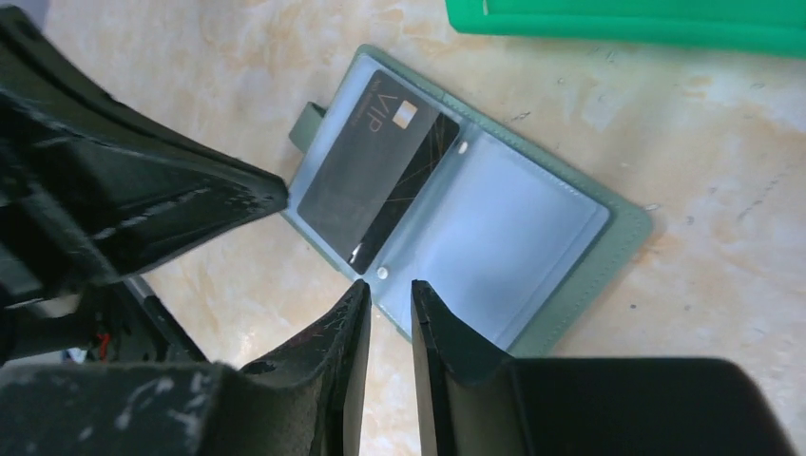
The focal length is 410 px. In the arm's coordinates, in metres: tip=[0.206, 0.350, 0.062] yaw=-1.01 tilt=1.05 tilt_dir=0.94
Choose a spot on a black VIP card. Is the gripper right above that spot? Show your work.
Black VIP card: pixel (395, 138)
Where the gripper would land: (448, 281)
Error right in the image ≈ -0.019 m
Error up in the image ≈ 0.066 m
Image right, in the arm's axes = (cos(yaw), sin(yaw)) = (cos(-1.01), sin(-1.01)) = (0.532, -0.847)
Image up, in the arm's axes = (-sin(yaw), cos(yaw)) = (0.847, 0.532)
Move = error right * image right + error up * image up = -0.019 * (0.532, -0.847) + 0.066 * (0.847, 0.532) = (0.046, 0.051) m
Goal = tip + move = (0.206, 0.350) + (0.046, 0.051) = (0.252, 0.401) m
Length of the move = sqrt(0.046^2 + 0.051^2) = 0.069 m
Lined up (within 0.02 m)? 0.069 >= 0.02, so no
